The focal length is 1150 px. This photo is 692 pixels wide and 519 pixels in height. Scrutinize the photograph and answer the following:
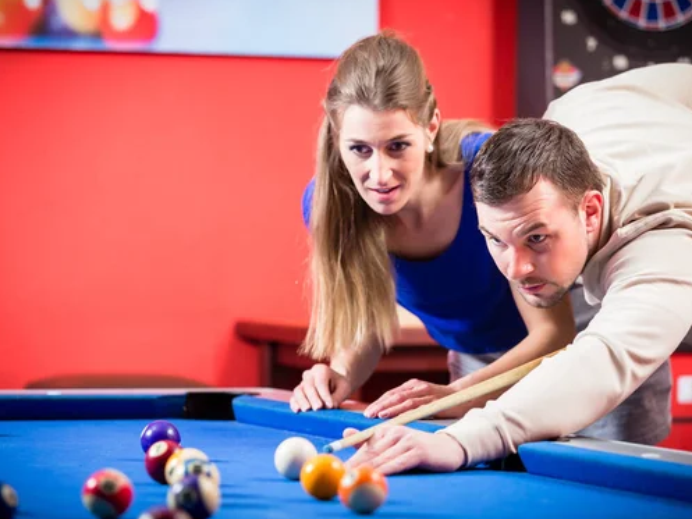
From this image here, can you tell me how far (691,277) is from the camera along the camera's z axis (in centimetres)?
181

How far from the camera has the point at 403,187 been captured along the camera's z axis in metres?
2.44

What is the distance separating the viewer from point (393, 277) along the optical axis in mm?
2678

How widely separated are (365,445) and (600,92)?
109 centimetres

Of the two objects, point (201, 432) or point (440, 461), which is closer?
point (440, 461)

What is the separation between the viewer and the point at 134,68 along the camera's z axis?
4454 mm

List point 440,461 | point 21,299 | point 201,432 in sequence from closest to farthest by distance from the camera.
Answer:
point 440,461 → point 201,432 → point 21,299

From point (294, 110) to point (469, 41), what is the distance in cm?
80

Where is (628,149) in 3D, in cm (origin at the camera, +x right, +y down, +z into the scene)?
(53, -21, 217)

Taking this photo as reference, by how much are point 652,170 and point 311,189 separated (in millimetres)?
939

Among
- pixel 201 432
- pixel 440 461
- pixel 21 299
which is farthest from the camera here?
pixel 21 299

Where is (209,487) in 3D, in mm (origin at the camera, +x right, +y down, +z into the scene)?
(-161, 270, 1357)

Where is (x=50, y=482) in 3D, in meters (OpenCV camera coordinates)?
(-0.44, 0.33, 1.69)

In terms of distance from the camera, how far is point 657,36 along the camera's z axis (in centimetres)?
470

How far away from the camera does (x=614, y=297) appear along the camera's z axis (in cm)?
186

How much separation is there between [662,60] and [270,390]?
2.56 metres

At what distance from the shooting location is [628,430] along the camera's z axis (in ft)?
9.25

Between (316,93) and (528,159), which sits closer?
(528,159)

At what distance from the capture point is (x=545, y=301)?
6.70ft

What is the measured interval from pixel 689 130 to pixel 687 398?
2522 mm

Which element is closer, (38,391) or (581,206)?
(581,206)

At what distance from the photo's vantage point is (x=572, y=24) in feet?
15.1

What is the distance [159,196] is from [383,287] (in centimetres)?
204
